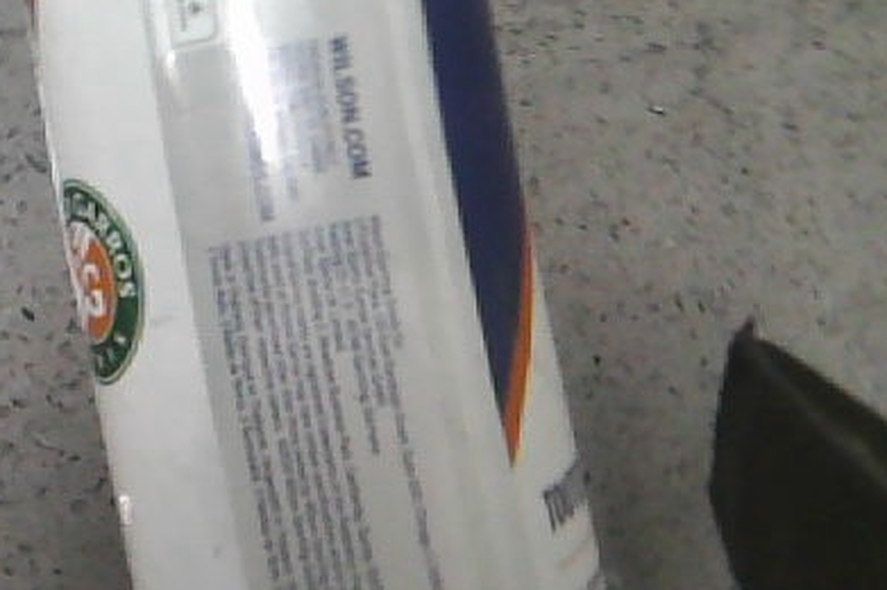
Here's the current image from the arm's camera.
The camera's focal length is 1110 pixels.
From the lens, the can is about ten centimetres away.
